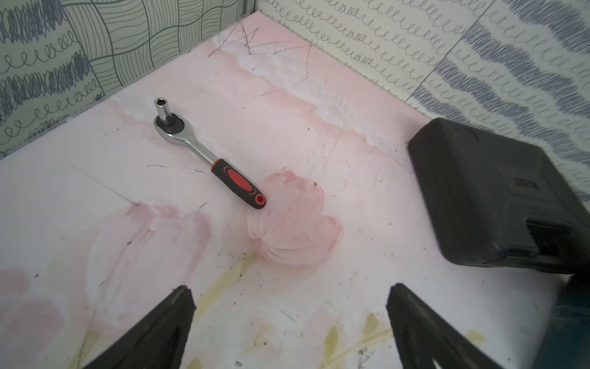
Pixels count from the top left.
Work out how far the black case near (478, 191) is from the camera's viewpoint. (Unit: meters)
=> 0.242 m
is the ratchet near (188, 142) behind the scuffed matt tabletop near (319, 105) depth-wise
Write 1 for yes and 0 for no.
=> 0
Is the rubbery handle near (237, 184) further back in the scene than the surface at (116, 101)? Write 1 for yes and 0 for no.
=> 0
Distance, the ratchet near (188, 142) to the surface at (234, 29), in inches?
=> 10.8 in
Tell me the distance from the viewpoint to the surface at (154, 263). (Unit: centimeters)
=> 17.8 cm
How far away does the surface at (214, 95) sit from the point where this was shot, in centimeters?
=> 29.5 cm
